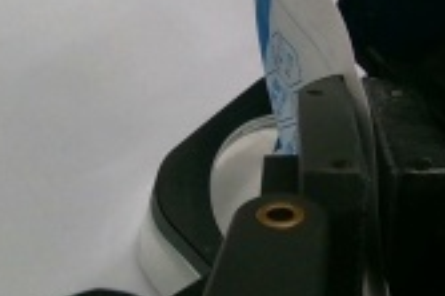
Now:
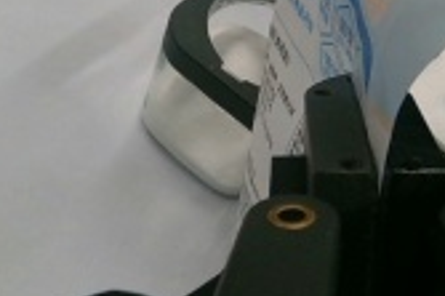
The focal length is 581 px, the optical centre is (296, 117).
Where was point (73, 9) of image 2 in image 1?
[73, 92]
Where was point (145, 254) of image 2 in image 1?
out of view
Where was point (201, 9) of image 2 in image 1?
[204, 154]
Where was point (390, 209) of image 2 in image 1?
on the gripper
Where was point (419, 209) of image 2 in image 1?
on the gripper
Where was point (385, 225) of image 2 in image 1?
on the gripper
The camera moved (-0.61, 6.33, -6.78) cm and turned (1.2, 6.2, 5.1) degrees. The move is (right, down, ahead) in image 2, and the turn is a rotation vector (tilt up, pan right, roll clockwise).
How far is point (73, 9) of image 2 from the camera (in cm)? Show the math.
Same point in image 1: (73, 92)
Lens distortion: small
With the camera's turn undone = (73, 92) rotated by (-1.2, -6.2, -5.1) degrees = (-3, 127)
Shift in y = 127 - 9 = 118 px
Pixels from centre = 127 - 117 = 10 px
Depth = (focal length × move down - pixels from centre × move ahead) / shift = (581 × 6.33 - 10 × (-6.78)) / 118 = (3677.73 - (-67.8)) / 118 = 3745.53 / 118 = 31.7 cm
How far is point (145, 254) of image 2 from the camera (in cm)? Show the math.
Same point in image 1: out of view, so can't triangulate
Depth by eye ≈ 26.4 cm
